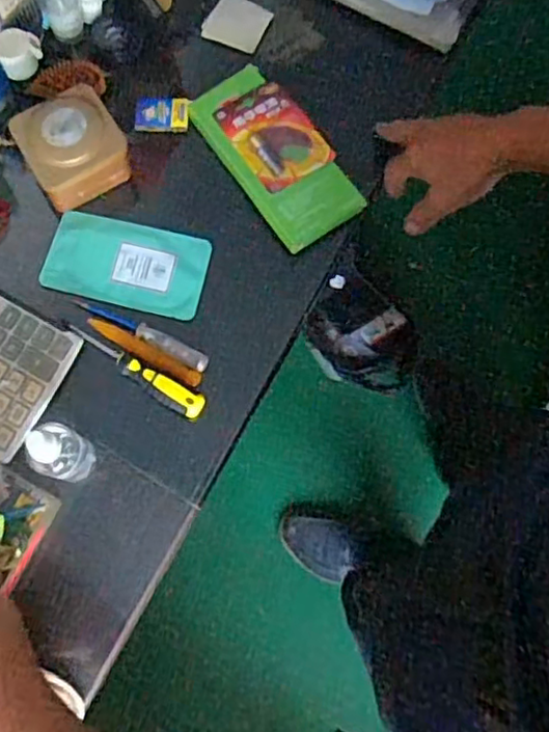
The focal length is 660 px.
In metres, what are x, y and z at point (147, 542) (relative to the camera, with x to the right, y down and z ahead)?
(-0.118, 0.153, 0.636)

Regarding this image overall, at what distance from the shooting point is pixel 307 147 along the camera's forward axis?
2.212 feet

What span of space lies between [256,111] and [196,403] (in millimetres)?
313

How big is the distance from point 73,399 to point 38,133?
0.865 feet

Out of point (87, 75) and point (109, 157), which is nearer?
point (109, 157)

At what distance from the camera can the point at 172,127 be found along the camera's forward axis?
0.69 metres

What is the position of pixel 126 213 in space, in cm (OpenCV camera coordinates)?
(-16.0, -16.4, 68.1)

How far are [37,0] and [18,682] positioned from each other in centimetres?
63.6

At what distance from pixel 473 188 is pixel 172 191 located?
304 millimetres

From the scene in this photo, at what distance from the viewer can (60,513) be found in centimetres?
61.4

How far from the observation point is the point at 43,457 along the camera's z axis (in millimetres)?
500

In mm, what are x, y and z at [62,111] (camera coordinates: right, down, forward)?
(-215, -257, 617)

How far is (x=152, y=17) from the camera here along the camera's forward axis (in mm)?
731

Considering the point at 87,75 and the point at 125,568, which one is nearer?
the point at 125,568

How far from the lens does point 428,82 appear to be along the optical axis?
77.9 centimetres

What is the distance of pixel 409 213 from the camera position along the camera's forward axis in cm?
65.8

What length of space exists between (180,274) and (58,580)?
0.978 ft

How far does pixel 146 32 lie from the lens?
2.375ft

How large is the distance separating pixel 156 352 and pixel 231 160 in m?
0.22

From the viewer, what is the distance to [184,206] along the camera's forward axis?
0.69 metres
